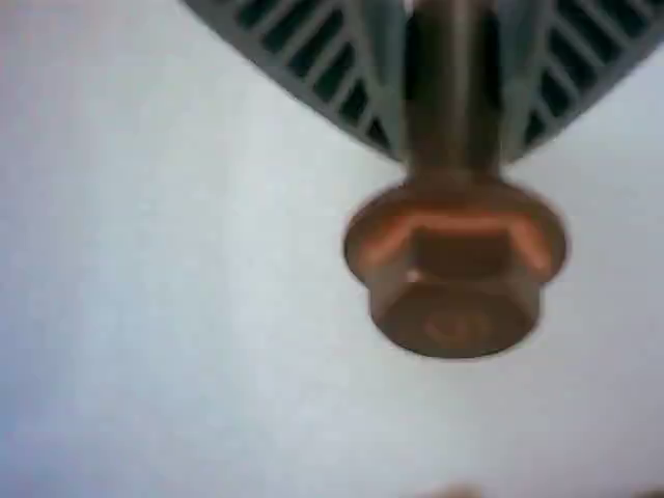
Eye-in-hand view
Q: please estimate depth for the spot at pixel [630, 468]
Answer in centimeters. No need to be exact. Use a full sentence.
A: The z-distance from the camera to the spot at pixel [630, 468] is 17 cm.
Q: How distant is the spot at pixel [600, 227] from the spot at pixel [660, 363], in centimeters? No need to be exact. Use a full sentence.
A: The Euclidean distance from the spot at pixel [660, 363] to the spot at pixel [600, 227] measures 6 cm.
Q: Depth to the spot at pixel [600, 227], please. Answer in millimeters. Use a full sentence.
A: The camera sees the spot at pixel [600, 227] at a depth of 138 mm.
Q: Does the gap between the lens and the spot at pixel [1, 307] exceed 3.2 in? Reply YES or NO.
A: YES
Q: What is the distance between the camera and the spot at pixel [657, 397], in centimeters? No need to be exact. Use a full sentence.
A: The spot at pixel [657, 397] lies at roughly 16 cm from the camera.
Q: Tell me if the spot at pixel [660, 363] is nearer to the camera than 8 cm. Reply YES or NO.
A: NO
